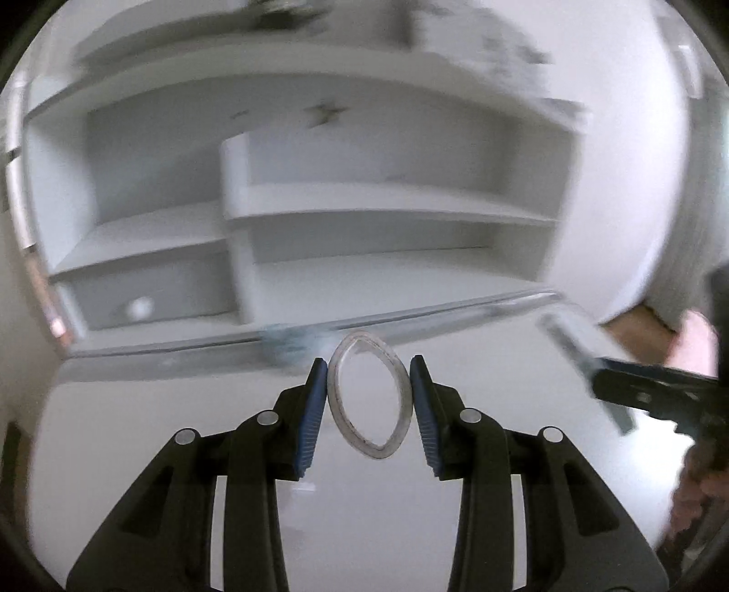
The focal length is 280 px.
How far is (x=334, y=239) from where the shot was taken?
45.4cm

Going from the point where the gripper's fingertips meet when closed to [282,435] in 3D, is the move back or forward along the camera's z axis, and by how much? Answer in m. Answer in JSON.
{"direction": "back", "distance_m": 0.056}

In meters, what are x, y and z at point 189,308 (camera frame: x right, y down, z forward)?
(-0.203, 0.012, 0.285)

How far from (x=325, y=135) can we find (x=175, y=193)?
23.3 centimetres

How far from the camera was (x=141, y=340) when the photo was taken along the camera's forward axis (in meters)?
0.255

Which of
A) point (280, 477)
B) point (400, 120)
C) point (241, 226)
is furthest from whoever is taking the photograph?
point (400, 120)

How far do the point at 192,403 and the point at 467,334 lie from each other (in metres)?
0.316

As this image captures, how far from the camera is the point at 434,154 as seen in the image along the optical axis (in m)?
0.420

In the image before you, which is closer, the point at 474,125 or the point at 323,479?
the point at 323,479

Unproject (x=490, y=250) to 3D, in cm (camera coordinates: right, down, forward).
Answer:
(29.0, -10.9, 58.6)

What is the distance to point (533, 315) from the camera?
38.6cm

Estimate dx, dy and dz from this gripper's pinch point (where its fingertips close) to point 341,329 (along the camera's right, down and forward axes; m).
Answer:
(-0.024, 0.001, 0.191)

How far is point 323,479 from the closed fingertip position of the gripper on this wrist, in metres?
0.110

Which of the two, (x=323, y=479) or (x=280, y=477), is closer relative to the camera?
(x=280, y=477)

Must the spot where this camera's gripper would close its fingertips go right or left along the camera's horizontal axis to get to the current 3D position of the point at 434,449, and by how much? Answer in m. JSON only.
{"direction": "right", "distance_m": 0.022}

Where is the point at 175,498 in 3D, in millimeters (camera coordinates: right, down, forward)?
(-45, 48, 43)

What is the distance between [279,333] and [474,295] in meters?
0.300

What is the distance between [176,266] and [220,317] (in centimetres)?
8.5

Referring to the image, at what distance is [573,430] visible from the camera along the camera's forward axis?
0.685 feet

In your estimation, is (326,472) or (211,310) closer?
(326,472)

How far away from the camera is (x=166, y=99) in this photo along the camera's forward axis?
0.237 m

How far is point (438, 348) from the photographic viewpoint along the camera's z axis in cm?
31.0

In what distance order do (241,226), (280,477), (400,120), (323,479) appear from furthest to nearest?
1. (400,120)
2. (241,226)
3. (323,479)
4. (280,477)

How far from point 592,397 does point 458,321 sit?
216mm

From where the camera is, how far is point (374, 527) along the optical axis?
144mm

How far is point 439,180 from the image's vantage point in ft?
1.481

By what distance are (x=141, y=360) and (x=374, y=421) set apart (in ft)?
0.844
